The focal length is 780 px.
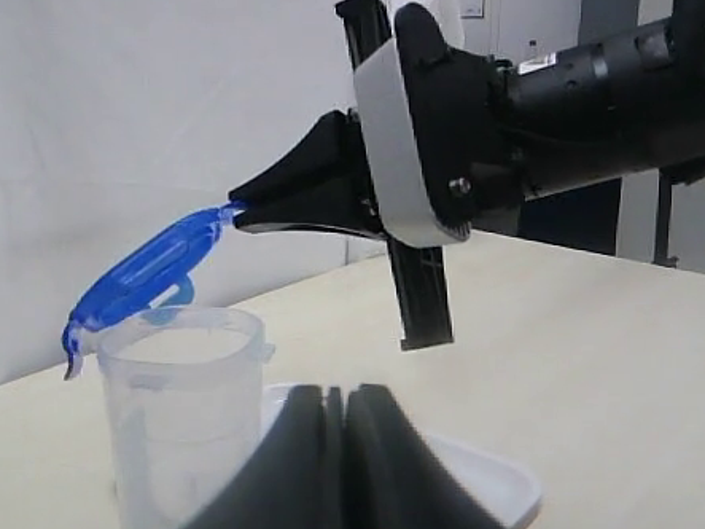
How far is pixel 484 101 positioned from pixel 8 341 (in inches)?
18.29

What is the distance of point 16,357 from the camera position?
2.024 feet

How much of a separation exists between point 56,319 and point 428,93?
0.459 metres

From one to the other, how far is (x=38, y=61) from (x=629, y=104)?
1.456 feet

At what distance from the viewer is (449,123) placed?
10.99 inches

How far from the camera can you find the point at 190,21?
66.4 cm

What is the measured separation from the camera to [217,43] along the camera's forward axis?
692 mm

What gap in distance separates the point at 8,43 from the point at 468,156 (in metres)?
0.404

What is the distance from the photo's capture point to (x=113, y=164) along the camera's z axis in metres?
0.639

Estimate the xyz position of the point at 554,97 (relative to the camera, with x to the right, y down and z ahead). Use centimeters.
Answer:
(7.4, -6.1, 29.0)

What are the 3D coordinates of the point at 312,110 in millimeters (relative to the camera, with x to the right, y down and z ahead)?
(-41, -159, 812)

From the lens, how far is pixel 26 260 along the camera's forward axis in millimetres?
601

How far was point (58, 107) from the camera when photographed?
1.934 feet

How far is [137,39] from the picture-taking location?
2.060ft

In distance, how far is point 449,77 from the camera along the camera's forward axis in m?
0.281

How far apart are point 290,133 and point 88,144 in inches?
9.07

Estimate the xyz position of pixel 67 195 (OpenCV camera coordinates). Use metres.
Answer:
(-0.222, -0.054, 0.614)
